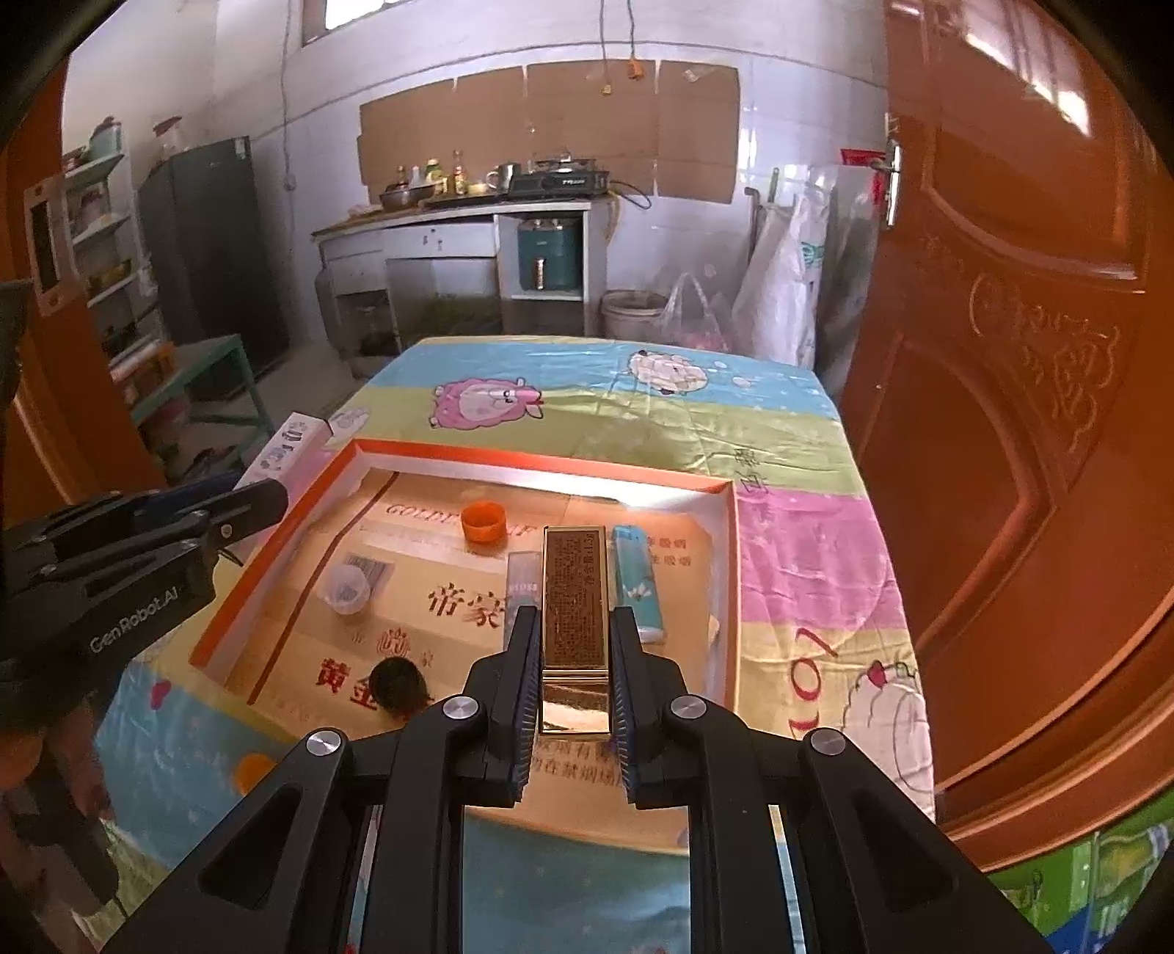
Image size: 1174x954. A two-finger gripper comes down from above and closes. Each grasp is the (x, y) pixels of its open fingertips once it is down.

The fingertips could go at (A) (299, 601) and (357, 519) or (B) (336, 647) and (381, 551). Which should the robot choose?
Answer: B

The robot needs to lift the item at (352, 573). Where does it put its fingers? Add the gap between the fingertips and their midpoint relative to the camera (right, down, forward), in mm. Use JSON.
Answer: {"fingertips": [[318, 616], [382, 572]], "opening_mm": 51, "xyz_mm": [-143, 57, 254]}

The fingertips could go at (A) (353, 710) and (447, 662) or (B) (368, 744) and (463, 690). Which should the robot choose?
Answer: A

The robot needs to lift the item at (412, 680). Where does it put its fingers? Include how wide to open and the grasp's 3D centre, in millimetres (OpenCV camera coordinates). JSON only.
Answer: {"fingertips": [[364, 716], [436, 661]], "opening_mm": 52, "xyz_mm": [-96, 100, 215]}

